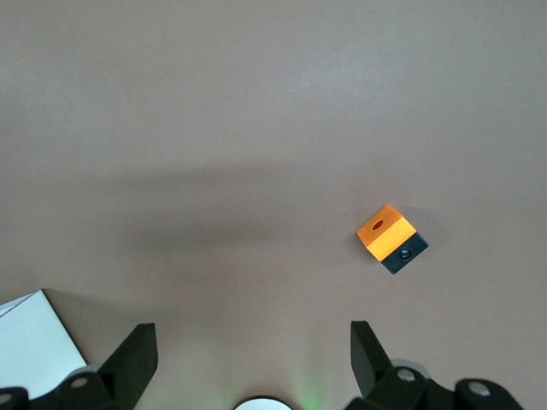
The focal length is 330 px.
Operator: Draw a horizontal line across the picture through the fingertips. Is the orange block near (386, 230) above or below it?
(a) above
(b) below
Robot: (a) above
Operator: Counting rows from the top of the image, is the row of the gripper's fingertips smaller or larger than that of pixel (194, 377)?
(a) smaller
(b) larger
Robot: (a) smaller
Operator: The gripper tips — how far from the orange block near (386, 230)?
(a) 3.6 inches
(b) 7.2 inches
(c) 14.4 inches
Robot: (c) 14.4 inches
